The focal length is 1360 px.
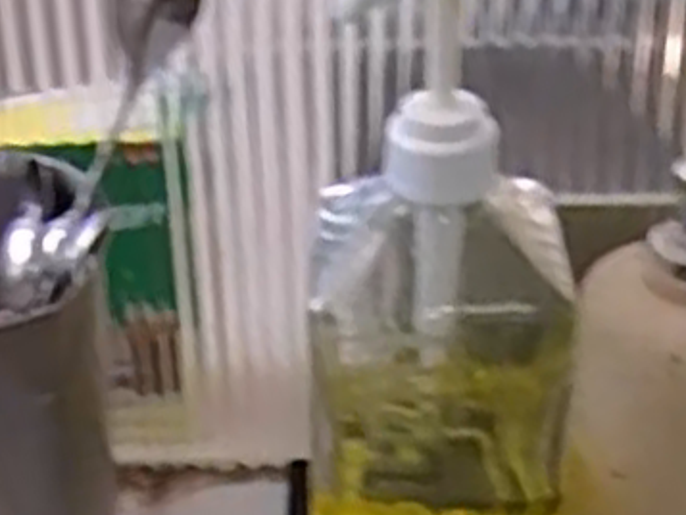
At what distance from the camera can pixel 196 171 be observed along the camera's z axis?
601 millimetres

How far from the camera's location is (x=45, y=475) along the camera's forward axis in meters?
0.514

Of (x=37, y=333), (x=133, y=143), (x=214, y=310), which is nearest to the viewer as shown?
(x=37, y=333)

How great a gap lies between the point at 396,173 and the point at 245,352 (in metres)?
0.193

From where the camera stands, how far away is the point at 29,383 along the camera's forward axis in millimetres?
479

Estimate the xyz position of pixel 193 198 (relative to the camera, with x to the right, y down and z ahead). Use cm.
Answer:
(-6.7, -2.6, 60.6)

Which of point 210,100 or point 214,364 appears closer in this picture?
point 210,100

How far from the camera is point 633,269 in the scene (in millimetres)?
554

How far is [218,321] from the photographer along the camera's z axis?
0.649 meters

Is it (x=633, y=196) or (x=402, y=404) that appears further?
(x=633, y=196)

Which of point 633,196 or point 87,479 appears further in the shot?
point 633,196

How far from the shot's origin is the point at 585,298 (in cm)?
54.9

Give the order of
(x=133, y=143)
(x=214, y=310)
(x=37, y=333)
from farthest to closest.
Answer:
(x=214, y=310)
(x=133, y=143)
(x=37, y=333)

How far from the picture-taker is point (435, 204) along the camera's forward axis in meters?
0.503

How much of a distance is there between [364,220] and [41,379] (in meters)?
0.138

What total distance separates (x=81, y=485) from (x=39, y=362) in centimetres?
7.5

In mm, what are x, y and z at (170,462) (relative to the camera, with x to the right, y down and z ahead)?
(-85, 101, 668)

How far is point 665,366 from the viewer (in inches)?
20.65

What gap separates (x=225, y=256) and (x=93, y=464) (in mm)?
142

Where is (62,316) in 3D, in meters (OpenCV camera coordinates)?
(-0.097, 0.020, 0.464)

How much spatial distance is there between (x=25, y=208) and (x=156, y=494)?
0.167m

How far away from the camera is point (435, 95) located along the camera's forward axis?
0.500 meters

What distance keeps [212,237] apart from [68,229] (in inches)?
3.99
